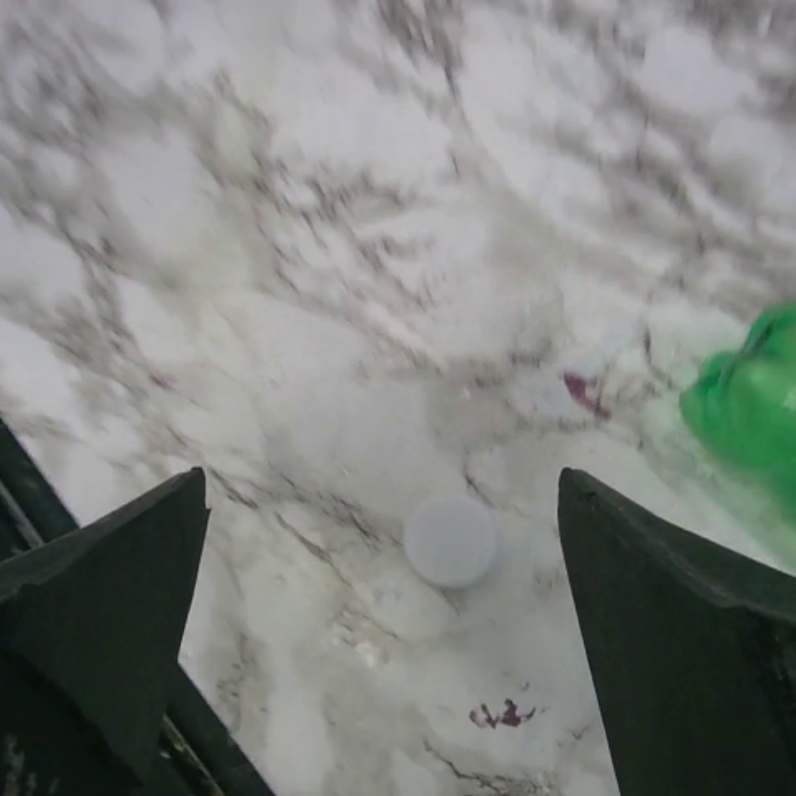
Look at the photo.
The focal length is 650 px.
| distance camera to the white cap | 0.27 m |
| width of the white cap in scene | 0.04 m |
